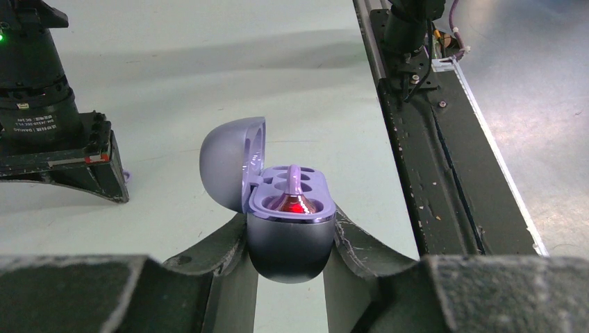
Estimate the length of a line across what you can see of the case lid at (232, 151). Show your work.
Physical size ≈ 2.9 cm
Opposite edges: (227, 207), (235, 120)
Apparent size = √((235 - 227)² + (207 - 120)²) = 87 px
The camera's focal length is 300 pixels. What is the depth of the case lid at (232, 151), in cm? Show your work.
Depth = focal length × physical size / apparent size = 300 × 2.9 / 87 = 10.0 cm
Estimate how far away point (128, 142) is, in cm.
41.1
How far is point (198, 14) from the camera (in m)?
0.560
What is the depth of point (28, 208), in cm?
36.4
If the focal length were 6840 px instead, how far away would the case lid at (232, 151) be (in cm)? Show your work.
Depth = focal length × physical size / apparent size = 6840 × 2.9 / 87 = 228.0 cm
